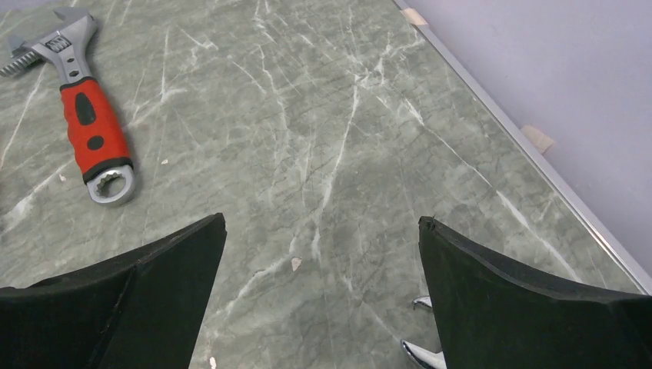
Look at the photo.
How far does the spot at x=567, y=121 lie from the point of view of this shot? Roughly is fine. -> It's about 26 centimetres away.
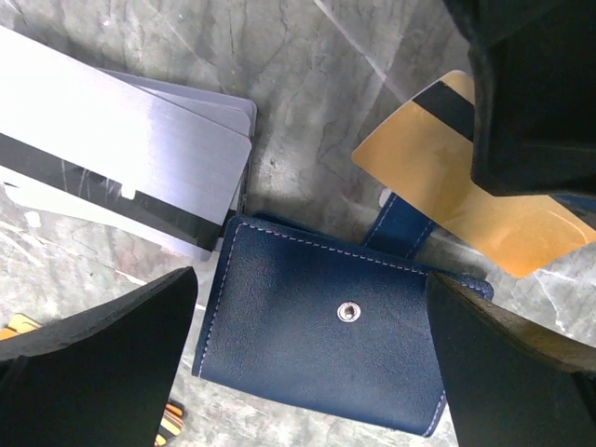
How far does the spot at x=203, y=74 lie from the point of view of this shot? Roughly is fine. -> It's about 13 centimetres away.
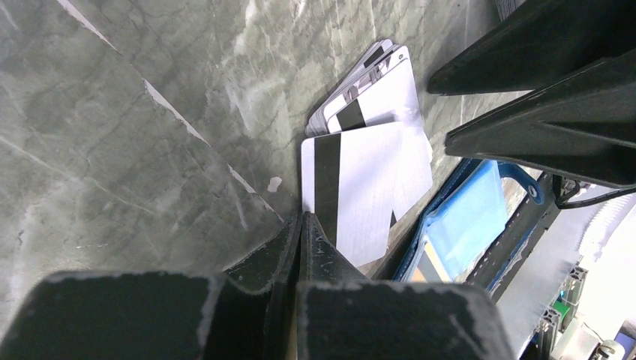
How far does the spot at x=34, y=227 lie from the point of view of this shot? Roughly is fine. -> It's about 9 centimetres away.
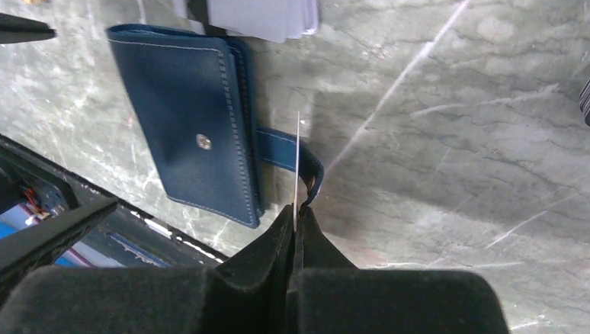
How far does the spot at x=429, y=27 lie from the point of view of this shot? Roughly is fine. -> It's about 11 centimetres away.
